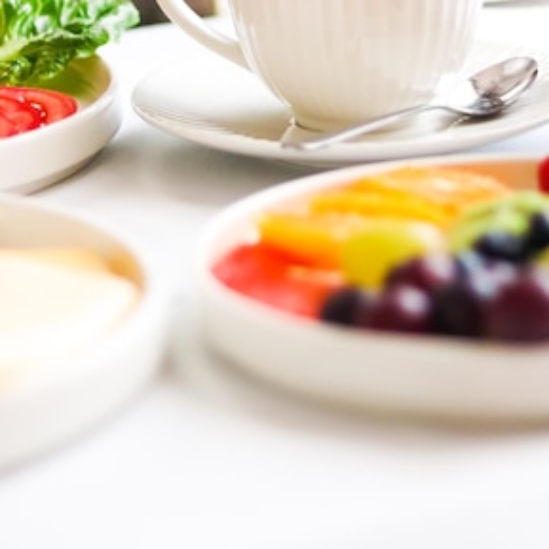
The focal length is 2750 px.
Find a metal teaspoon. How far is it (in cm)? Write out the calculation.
Location: (458, 103)
Endpoints: (282, 143), (536, 73)
Size in pixels = √((536 − 282)² + (143 − 73)²) = 263 px
Real size ≈ 9.5 cm
Depth = focal length × real size / size in pixels = 2750 × 9.5 / 263 = 99.3 cm
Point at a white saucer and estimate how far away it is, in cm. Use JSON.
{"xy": [265, 116], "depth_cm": 99.3}
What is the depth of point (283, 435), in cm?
76.0
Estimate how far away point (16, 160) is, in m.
0.93
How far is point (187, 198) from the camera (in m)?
0.94
